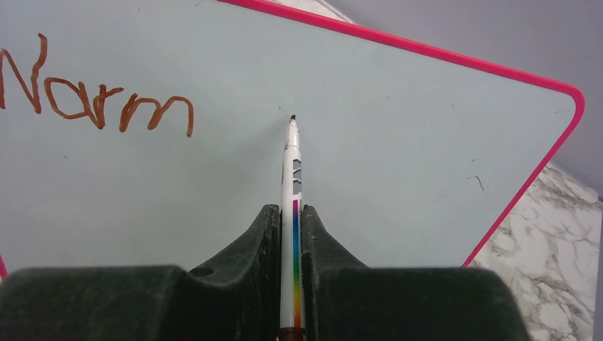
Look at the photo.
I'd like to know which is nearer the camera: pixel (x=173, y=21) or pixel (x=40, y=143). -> pixel (x=173, y=21)
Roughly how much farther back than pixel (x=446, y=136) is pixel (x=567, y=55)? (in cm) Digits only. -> 23.2
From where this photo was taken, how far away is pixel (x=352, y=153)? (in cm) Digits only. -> 22.0
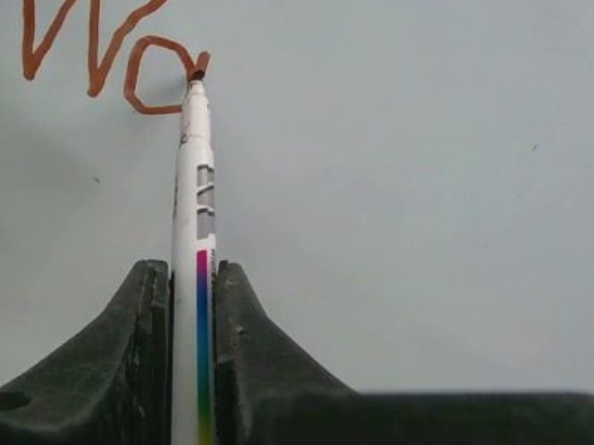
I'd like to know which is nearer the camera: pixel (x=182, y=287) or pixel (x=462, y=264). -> pixel (x=182, y=287)
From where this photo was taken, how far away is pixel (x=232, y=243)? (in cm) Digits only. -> 23.9
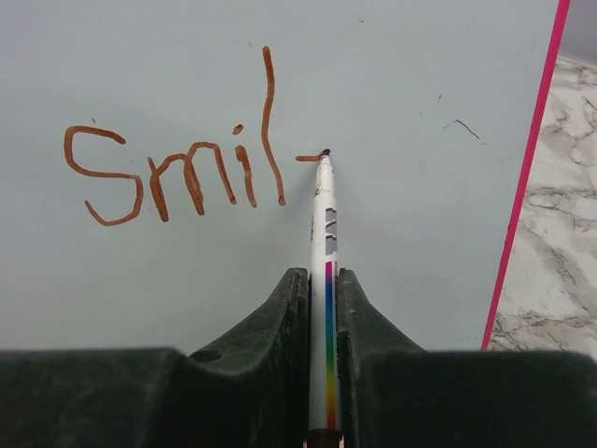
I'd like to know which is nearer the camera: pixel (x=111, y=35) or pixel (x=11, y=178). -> pixel (x=111, y=35)
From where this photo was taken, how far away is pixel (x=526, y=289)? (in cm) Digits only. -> 37.6
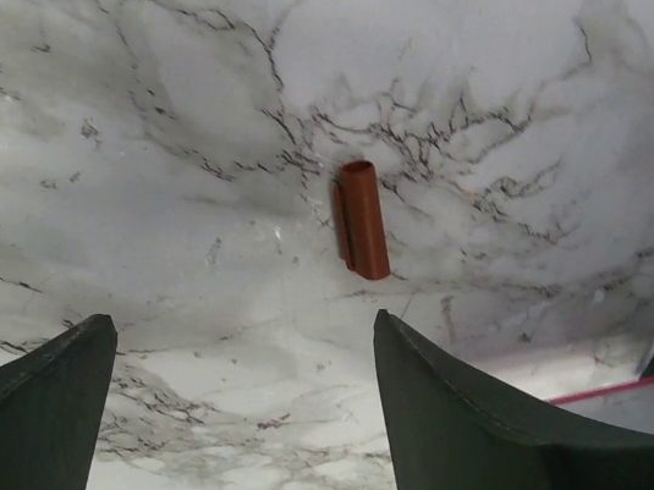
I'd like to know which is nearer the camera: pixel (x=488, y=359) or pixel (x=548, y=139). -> pixel (x=548, y=139)
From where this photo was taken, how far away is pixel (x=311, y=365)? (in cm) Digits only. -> 21.1
